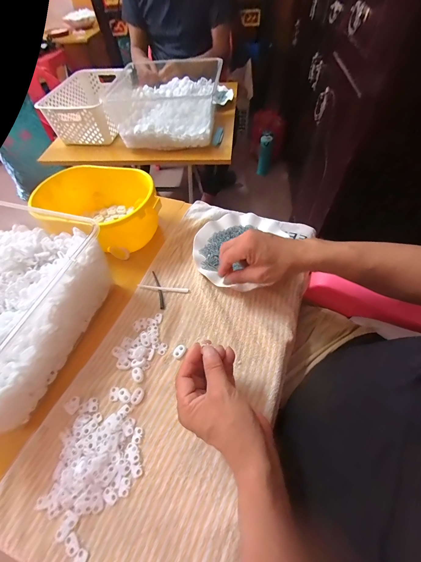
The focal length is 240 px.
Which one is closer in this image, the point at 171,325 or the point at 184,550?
the point at 184,550

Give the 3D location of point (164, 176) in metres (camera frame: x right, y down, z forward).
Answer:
(-0.242, -0.553, 1.268)

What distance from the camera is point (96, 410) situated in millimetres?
338

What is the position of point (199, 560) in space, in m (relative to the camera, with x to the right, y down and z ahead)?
(-0.011, 0.294, 0.253)

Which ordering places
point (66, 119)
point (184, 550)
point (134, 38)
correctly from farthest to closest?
point (134, 38) → point (66, 119) → point (184, 550)

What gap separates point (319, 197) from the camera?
1.557 meters

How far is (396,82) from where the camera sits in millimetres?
792

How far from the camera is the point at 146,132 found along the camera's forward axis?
2.213 ft

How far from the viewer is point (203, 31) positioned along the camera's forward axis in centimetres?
108.0

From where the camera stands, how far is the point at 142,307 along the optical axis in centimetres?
42.6

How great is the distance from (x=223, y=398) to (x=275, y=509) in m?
0.098

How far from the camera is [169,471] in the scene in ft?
0.970

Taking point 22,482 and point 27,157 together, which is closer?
point 22,482

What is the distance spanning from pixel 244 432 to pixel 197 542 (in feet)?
0.496

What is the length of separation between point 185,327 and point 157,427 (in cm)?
14.4

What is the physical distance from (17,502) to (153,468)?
0.159 m

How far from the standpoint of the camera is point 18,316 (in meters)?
0.335

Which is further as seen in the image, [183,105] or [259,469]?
[183,105]

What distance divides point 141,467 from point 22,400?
175 millimetres

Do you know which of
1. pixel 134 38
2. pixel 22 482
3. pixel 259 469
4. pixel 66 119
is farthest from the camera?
pixel 134 38

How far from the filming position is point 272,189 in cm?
149.5

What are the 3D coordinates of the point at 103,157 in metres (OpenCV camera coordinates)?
(-0.342, -0.396, 0.771)

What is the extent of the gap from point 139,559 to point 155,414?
13.6 cm
